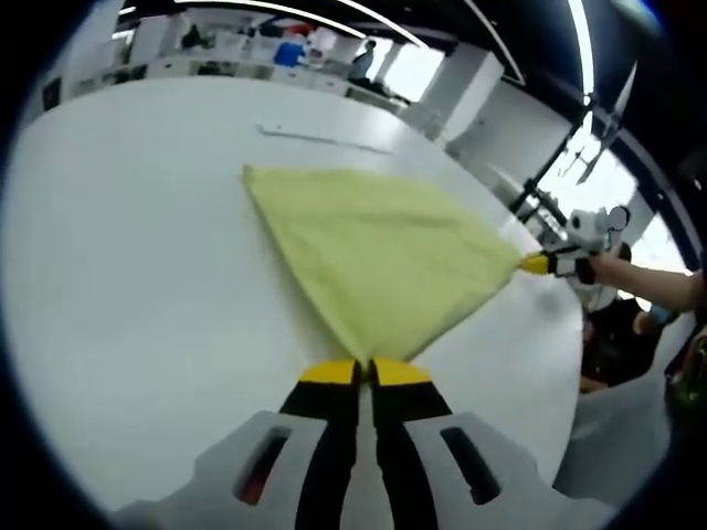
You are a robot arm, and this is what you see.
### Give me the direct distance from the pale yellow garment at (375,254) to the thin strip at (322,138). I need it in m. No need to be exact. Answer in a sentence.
Between the pale yellow garment at (375,254) and the thin strip at (322,138), the distance is 0.27 m.

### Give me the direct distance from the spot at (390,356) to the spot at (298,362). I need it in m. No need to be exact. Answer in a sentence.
Between the spot at (390,356) and the spot at (298,362), the distance is 0.05 m.

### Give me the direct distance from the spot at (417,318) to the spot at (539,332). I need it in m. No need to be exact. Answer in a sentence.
Between the spot at (417,318) and the spot at (539,332), the distance is 0.24 m.

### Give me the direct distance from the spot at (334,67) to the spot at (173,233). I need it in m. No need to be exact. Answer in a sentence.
Between the spot at (334,67) and the spot at (173,233), the distance is 4.31 m.

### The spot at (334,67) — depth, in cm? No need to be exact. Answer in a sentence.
From the viewpoint of this photo, the spot at (334,67) is 297 cm away.

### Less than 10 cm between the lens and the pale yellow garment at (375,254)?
no

